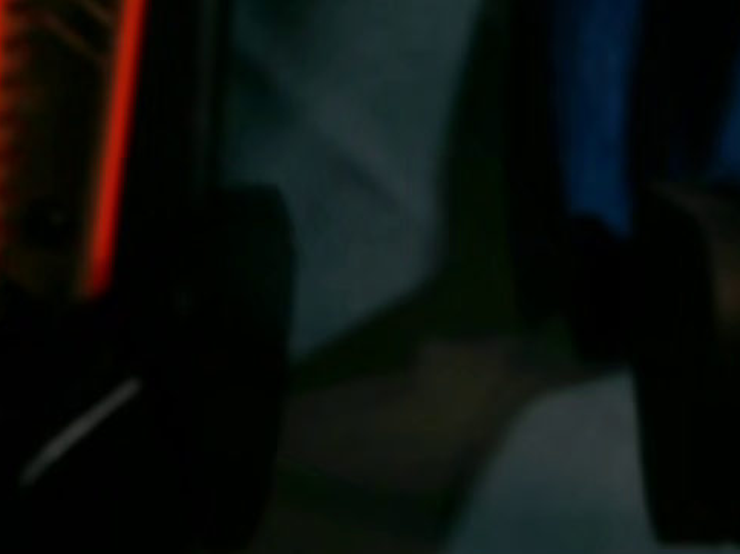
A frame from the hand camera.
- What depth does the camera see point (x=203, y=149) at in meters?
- 0.115 m
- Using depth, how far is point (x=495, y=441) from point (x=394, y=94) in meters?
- 0.054 m
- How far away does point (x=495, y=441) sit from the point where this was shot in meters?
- 0.126 m
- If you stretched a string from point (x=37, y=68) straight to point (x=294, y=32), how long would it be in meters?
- 0.034 m
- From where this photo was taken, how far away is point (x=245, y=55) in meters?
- 0.114 m
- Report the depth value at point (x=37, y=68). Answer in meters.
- 0.092 m
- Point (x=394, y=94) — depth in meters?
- 0.116 m
